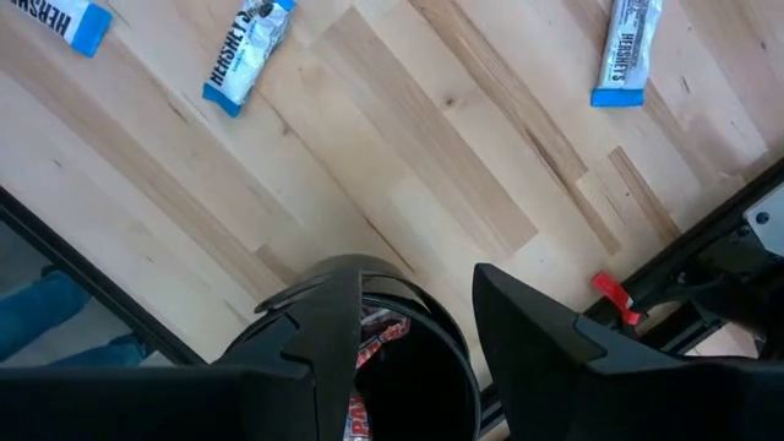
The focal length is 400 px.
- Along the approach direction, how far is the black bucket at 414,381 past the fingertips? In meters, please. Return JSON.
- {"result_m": 0.123}
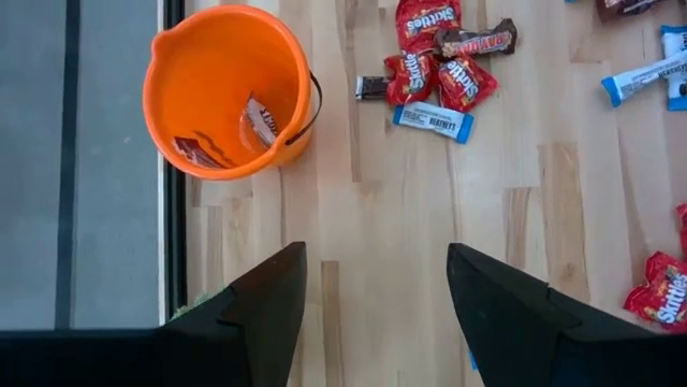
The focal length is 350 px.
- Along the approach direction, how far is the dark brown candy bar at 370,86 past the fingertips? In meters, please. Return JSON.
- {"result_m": 0.355}
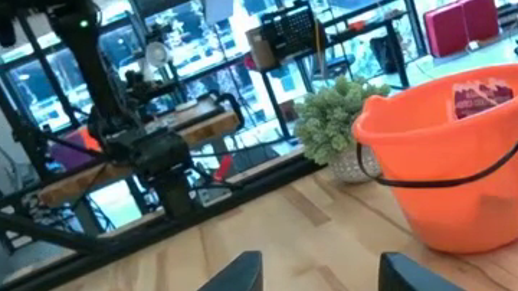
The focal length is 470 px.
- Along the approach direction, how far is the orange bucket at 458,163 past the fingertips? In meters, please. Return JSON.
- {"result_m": 0.241}
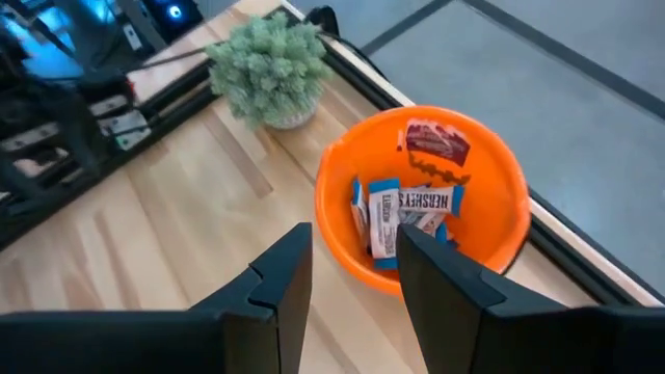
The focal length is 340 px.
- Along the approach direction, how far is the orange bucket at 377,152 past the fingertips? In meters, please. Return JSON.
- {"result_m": 0.240}
